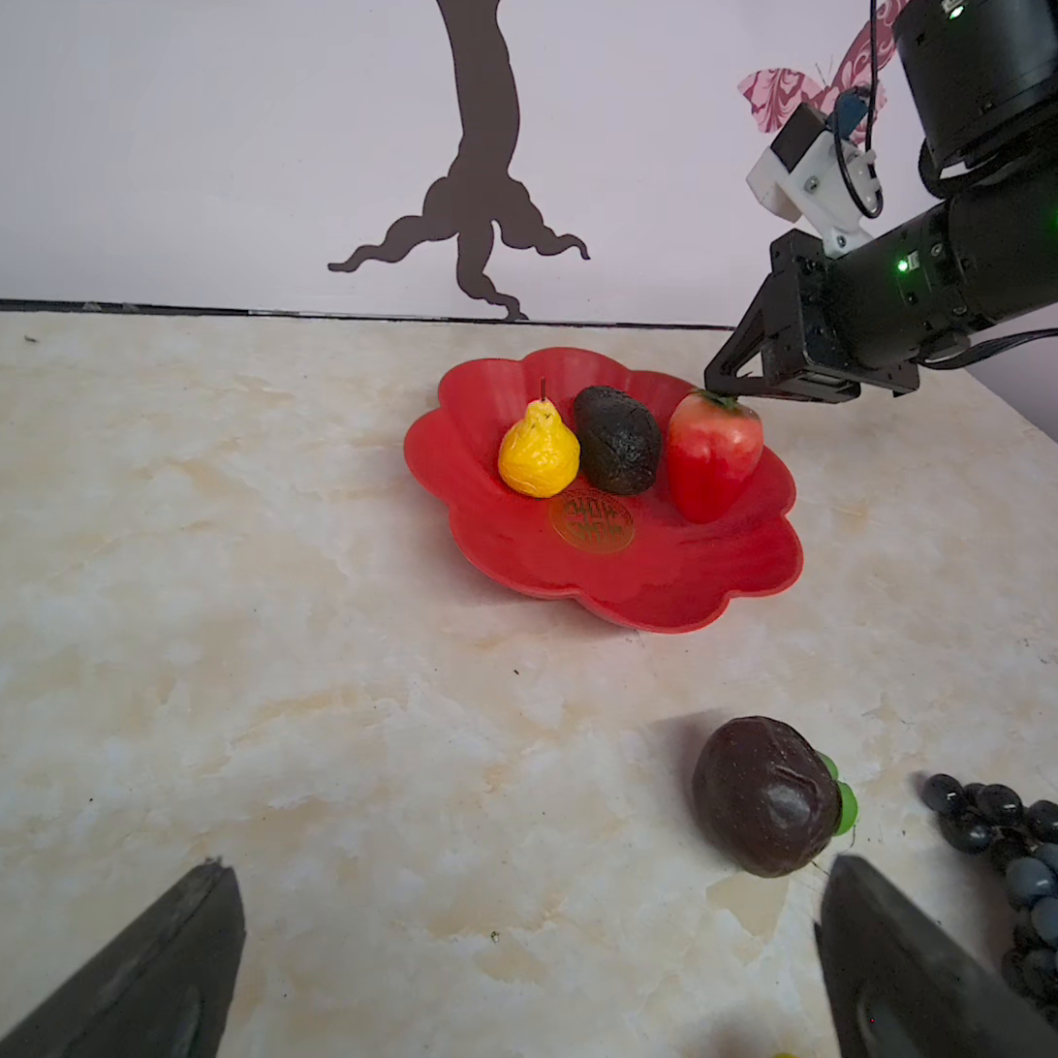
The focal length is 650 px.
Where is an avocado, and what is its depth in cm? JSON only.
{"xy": [619, 433], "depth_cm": 43.5}
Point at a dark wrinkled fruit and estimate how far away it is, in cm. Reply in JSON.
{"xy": [767, 796], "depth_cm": 27.1}
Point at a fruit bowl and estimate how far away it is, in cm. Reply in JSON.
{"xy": [658, 571], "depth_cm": 42.2}
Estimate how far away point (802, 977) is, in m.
0.28
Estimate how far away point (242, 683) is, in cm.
31.6
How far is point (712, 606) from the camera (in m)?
0.35
